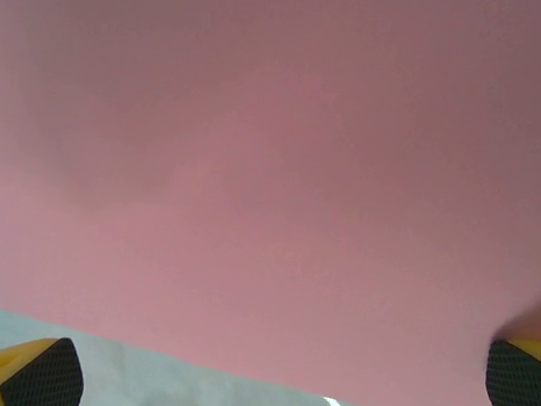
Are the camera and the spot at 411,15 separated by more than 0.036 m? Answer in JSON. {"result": true}
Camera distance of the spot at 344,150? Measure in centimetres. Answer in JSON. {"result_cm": 8}
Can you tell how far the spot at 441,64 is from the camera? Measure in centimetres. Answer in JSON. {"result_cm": 6}
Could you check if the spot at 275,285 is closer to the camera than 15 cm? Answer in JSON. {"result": true}
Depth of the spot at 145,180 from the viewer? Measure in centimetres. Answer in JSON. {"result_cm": 10}
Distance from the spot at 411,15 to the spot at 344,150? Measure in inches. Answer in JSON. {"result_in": 1}
